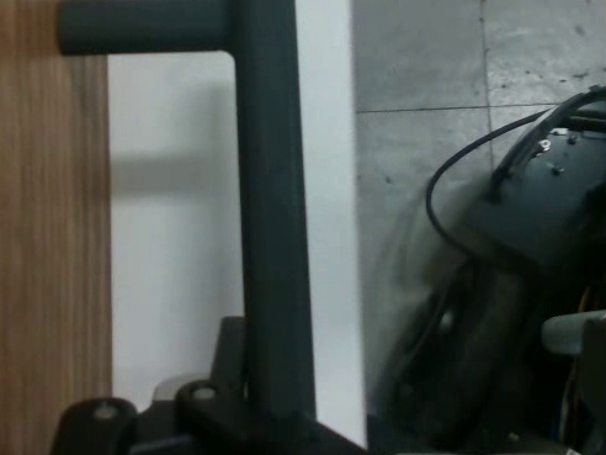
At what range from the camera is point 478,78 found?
82.5 cm

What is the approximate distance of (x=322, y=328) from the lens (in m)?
0.239

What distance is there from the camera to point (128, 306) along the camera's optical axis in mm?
240

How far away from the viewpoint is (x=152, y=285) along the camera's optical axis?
9.47 inches

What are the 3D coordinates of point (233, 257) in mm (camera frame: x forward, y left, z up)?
(242, 23, -10)

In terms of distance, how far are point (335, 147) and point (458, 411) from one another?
1.443ft

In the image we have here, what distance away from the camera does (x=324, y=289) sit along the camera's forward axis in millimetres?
240

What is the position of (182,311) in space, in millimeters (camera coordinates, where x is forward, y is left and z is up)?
(240, 39, -27)

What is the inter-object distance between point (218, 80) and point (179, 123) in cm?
2.0

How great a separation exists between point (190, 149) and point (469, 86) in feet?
2.078

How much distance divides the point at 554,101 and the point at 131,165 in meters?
0.678

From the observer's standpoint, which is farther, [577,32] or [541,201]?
[577,32]

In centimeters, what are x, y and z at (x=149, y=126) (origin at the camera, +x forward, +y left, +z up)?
(24.6, 5.1, 3.4)

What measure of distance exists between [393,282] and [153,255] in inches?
22.62

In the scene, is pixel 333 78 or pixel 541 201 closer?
pixel 333 78

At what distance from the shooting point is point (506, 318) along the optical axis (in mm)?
631

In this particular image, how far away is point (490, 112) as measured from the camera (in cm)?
82.1

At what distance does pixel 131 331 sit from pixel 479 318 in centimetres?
44.8

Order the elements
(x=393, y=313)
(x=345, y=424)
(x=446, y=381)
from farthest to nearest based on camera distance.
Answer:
(x=393, y=313), (x=446, y=381), (x=345, y=424)

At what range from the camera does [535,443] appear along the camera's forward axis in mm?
624

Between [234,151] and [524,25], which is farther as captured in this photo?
[524,25]

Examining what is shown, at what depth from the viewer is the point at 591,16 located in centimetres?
83.6

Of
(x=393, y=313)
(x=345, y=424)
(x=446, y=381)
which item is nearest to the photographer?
(x=345, y=424)
